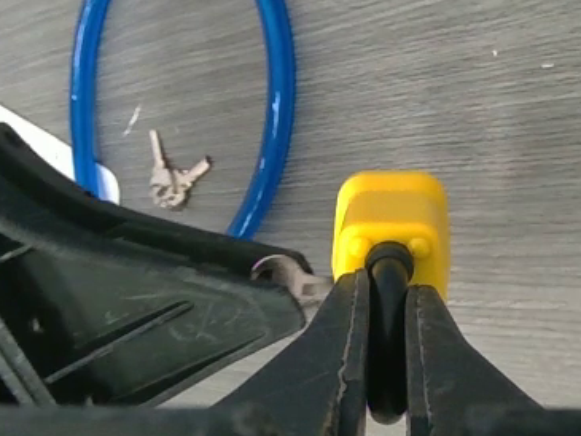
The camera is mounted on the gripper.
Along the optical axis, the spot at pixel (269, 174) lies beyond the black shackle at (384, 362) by 20.9 centimetres.
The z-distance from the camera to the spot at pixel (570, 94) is 22.8 centimetres.
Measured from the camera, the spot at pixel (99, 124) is 44.1 centimetres away.
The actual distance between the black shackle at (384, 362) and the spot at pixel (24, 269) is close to 13.4 centimetres.
